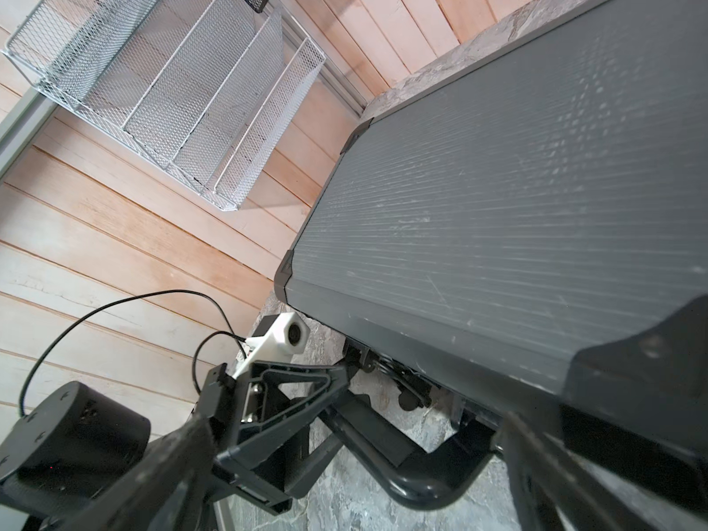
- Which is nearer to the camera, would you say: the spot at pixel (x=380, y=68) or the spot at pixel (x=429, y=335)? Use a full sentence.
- For the spot at pixel (x=380, y=68) versus the spot at pixel (x=429, y=335), closer to the camera is the spot at pixel (x=429, y=335).
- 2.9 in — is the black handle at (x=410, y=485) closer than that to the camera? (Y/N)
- N.
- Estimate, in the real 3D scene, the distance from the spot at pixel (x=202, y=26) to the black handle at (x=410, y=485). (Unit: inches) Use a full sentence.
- The estimated distance from the black handle at (x=410, y=485) to the spot at pixel (x=202, y=26) is 25.0 in.
